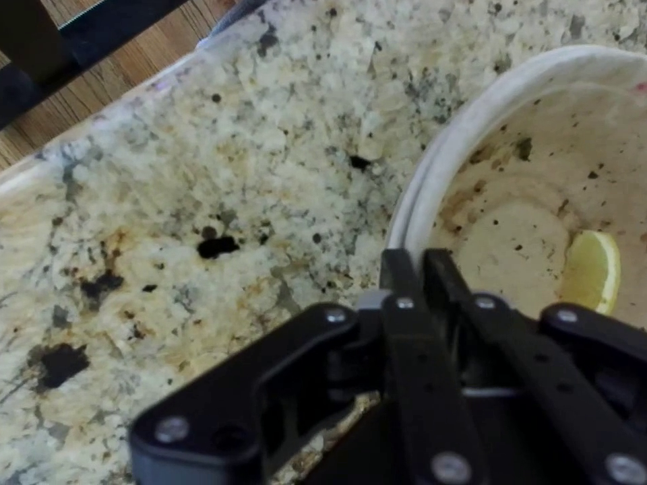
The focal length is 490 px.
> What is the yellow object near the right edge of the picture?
A lemon wedge
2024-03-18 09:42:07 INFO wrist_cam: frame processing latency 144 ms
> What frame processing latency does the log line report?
The log line reports a frame processing latency of 144 ms.
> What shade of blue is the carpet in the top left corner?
It isn't blue carpet; it's brown wood-look flooring.
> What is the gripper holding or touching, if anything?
The gripper's fingers appear to be at the rim of a white bowl.
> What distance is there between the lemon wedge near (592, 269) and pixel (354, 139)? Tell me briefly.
The Euclidean distance from the lemon wedge near (592, 269) to pixel (354, 139) measures 13.0 cm.
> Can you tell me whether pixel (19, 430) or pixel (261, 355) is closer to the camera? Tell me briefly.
Comparing pixel (19, 430) with pixel (261, 355), the nearer to the camera is pixel (261, 355).
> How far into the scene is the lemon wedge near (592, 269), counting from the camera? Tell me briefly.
The camera is separated from the lemon wedge near (592, 269) by 23.6 cm.
